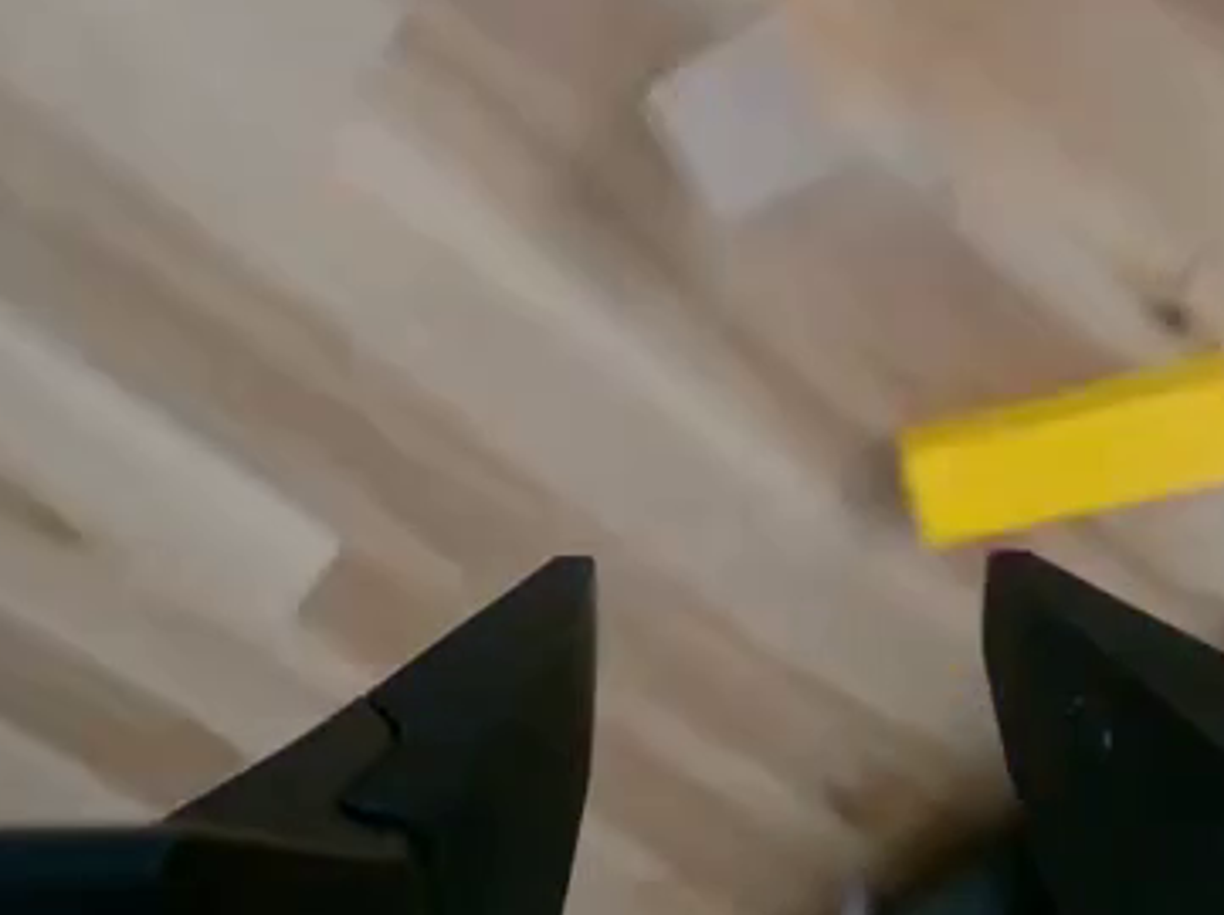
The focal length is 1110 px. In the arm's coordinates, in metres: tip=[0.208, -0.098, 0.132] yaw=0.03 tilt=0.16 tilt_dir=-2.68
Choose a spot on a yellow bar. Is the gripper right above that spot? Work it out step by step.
Yellow bar: pixel (1083, 449)
Going straight down, the gripper lands at: (846, 222)
Gap right in the image ~ 0.055 m
Gap up in the image ~ -0.046 m
Image right, in the arm's axes = (cos(yaw), sin(yaw)) = (cos(0.03), sin(0.03)) = (1.000, 0.030)
Image up, in the arm's axes = (-sin(yaw), cos(yaw)) = (-0.030, 1.000)
Move = gap right * image right + gap up * image up = 0.055 * (1.000, 0.030) + (-0.046) * (-0.030, 1.000) = (0.056, -0.044) m
Goal = tip + move = (0.208, -0.098) + (0.056, -0.044) = (0.264, -0.142) m
Length of the move = sqrt(0.056**2 + (-0.044)**2) = 0.071 m
Lined up (within 0.02 m)? 0.071 >= 0.02, so no
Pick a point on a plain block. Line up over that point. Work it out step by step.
Plain block: pixel (757, 127)
Going straight down, the gripper lands at: (846, 222)
Gap right in the image ~ -0.020 m
Gap up in the image ~ 0.021 m
Image right, in the arm's axes = (cos(yaw), sin(yaw)) = (cos(0.03), sin(0.03)) = (1.000, 0.030)
Image up, in the arm's axes = (-sin(yaw), cos(yaw)) = (-0.030, 1.000)
Move = gap right * image right + gap up * image up = -0.020 * (1.000, 0.030) + 0.021 * (-0.030, 1.000) = (-0.021, 0.020) m
Goal = tip + move = (0.208, -0.098) + (-0.021, 0.020) = (0.187, -0.078) m
Length of the move = sqrt((-0.021)**2 + 0.020**2) = 0.029 m
Lined up already (within 0.02 m)? 0.029 >= 0.02, so no
